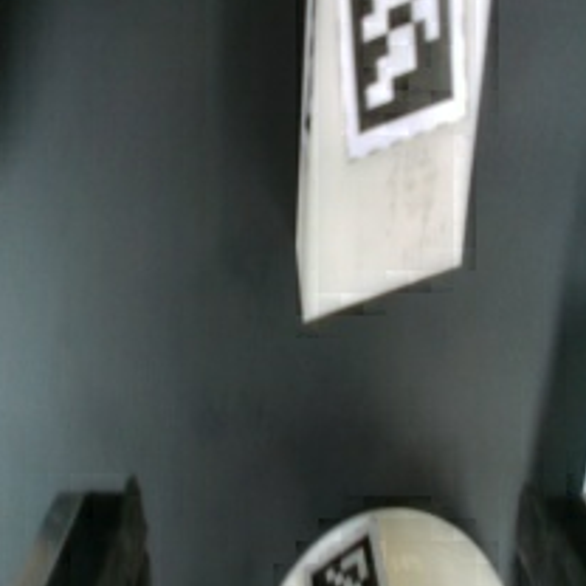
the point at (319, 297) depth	0.099 m
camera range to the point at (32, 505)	0.143 m
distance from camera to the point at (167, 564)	0.149 m
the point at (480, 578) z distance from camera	0.142 m
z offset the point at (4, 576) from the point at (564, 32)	0.022 m
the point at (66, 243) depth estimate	0.129 m
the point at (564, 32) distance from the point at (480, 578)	0.096 m
